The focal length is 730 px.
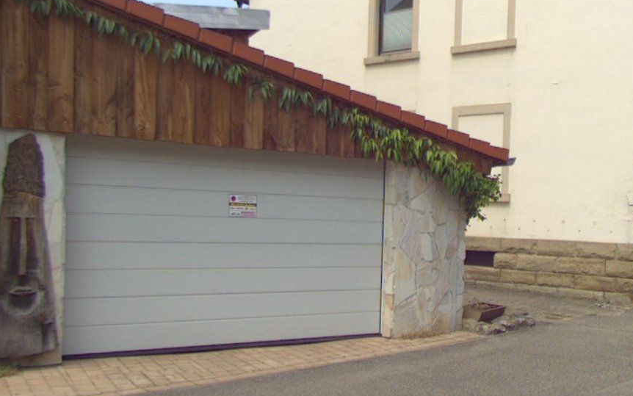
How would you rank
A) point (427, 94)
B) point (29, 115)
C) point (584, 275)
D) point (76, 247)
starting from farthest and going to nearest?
point (427, 94), point (584, 275), point (76, 247), point (29, 115)

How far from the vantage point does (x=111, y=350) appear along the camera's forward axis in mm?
7024

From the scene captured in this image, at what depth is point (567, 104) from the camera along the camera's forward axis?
13.1 meters

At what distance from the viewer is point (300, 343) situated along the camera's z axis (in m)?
7.87

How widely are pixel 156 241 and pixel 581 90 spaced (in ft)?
28.9

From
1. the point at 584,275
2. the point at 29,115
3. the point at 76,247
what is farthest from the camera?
the point at 584,275

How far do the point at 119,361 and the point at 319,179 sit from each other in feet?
9.01

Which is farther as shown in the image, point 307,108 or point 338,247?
point 338,247

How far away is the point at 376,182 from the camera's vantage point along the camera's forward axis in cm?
839

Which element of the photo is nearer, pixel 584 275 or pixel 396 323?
pixel 396 323

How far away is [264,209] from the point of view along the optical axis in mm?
7758

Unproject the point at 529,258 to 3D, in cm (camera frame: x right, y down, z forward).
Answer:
(403, 110, 1341)

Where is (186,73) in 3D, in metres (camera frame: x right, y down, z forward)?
(-1.19, -1.11, 7.08)

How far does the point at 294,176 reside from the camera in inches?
312

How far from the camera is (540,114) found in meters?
13.5

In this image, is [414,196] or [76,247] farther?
[414,196]

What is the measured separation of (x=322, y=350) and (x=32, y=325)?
8.98 ft

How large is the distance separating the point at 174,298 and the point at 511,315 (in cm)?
444

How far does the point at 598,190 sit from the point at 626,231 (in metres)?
0.89

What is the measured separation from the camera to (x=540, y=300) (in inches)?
484

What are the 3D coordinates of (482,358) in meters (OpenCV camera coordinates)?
(1.67, 1.54, 7.08)

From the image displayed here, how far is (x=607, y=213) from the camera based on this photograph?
12549mm

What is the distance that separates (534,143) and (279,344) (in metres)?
7.65
